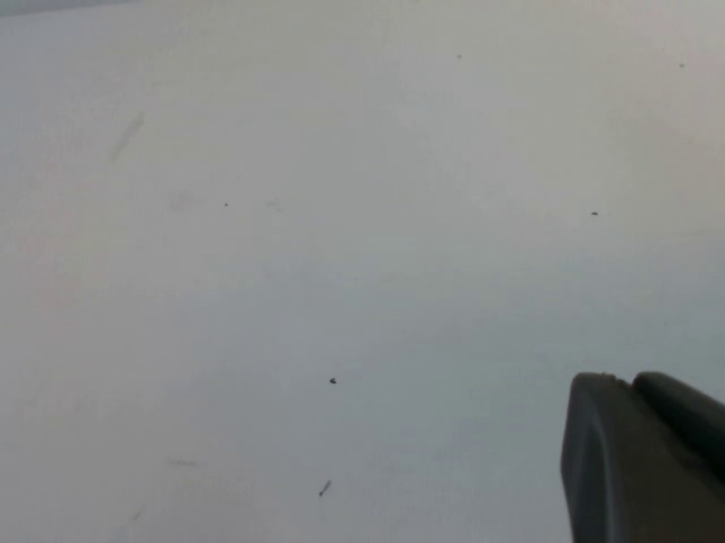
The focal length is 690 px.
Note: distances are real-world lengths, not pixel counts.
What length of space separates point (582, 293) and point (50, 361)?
0.804 ft

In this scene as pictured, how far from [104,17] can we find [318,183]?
0.287 meters

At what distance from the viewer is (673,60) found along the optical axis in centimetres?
47.7

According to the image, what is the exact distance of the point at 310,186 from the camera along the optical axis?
1.304ft

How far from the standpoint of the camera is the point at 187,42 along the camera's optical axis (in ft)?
1.723

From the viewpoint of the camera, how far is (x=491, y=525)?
24.1 cm

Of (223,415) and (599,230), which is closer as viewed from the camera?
(223,415)

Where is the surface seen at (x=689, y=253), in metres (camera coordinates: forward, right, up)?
(0.343, 0.164, 0.016)

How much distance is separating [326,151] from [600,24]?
0.250 m

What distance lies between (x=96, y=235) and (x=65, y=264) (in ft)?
0.080

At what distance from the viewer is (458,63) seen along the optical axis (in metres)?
0.486

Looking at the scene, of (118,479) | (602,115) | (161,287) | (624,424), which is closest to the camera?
(624,424)

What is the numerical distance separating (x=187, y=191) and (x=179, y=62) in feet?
0.513

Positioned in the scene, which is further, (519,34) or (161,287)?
(519,34)

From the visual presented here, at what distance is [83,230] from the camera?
0.376 meters

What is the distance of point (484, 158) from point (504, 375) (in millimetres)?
163

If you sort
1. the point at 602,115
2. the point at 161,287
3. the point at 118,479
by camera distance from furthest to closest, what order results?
the point at 602,115 → the point at 161,287 → the point at 118,479

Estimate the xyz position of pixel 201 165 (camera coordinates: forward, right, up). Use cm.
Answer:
(41.5, -9.5, 7.3)

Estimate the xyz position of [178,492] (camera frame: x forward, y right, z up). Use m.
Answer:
(0.256, -0.067, -0.076)

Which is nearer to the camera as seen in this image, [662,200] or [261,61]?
[662,200]

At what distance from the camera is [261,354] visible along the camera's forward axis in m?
0.307

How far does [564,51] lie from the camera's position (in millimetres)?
492

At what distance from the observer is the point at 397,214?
14.77 inches
